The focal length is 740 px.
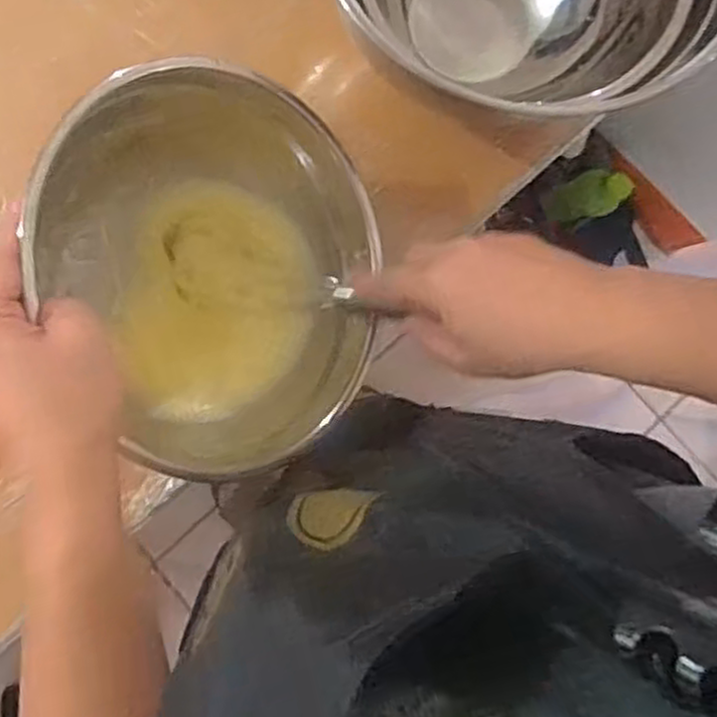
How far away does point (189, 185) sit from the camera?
50.1 cm

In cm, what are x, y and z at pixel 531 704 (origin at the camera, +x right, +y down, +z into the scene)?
(4.4, 8.9, 22.3)

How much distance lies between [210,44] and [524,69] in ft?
0.80

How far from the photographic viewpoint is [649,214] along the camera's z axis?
1.27 meters

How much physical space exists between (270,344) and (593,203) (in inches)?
32.15

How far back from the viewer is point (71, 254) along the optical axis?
0.47 meters

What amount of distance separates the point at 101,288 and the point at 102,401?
7.18 inches

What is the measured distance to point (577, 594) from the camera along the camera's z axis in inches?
8.99

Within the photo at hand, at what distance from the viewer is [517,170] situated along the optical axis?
57.0 cm

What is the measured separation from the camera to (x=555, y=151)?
1.879 ft

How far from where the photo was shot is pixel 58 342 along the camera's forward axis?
31.1 cm

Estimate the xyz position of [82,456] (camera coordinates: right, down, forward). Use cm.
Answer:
(-11.8, 4.0, 31.4)

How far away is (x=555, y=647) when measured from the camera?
227 mm

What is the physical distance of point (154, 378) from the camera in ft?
1.58

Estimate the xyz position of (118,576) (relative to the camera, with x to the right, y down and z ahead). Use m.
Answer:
(-0.106, 0.092, 0.331)
